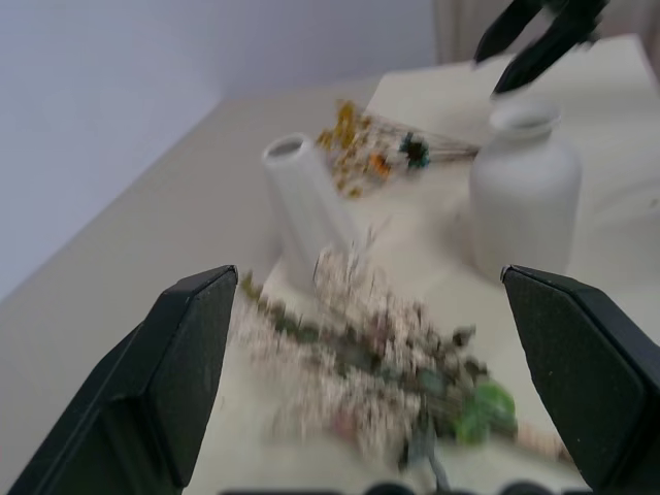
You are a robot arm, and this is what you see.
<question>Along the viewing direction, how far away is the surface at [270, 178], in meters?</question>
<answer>0.329</answer>
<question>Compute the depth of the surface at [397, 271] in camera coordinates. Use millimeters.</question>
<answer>385</answer>
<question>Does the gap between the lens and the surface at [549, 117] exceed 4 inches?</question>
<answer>yes</answer>
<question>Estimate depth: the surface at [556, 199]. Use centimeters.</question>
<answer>27.3</answer>
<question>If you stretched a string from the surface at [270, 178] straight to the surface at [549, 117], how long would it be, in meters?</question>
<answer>0.205</answer>
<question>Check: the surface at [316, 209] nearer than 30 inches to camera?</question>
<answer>yes</answer>
